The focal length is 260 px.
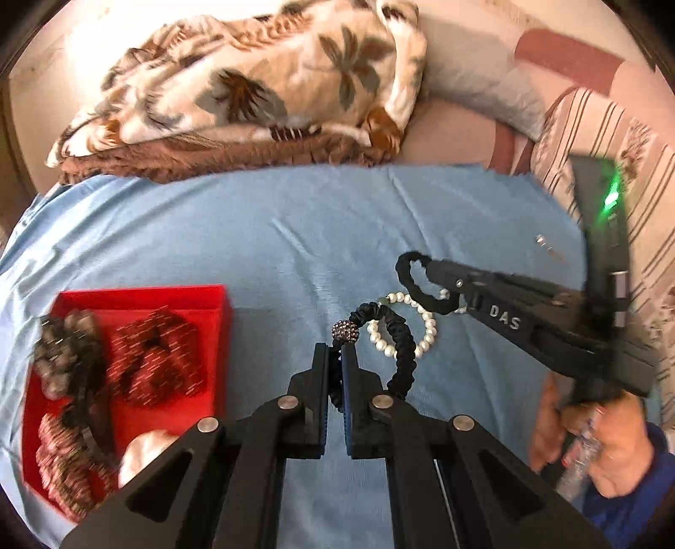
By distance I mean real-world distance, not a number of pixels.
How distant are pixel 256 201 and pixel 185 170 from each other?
0.189 metres

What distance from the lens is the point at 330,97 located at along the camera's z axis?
0.342 meters

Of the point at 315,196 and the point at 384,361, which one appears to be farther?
the point at 315,196

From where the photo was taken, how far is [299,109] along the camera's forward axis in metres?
0.341

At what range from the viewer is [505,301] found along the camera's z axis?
0.325 feet

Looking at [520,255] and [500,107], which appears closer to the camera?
[520,255]

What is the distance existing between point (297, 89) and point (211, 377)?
1.288ft

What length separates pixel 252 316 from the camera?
23.0 centimetres

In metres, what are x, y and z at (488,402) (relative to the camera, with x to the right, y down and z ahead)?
(0.139, 0.108, 0.189)

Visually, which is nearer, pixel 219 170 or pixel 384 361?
pixel 384 361

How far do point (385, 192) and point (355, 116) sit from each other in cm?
16.5

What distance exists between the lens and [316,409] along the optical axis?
3.09 inches

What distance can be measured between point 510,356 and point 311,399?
0.236m

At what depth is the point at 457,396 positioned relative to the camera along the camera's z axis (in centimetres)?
19.4

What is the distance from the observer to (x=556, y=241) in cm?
35.4

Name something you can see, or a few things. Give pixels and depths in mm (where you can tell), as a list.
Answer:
- black ruched hair tie (403, 355)
- pearl bracelet (424, 334)
- sparkly bead (346, 332): 129 mm

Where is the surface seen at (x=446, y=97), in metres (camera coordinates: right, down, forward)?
(0.222, -0.370, 0.385)

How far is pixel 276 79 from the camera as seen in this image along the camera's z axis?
11.58 inches
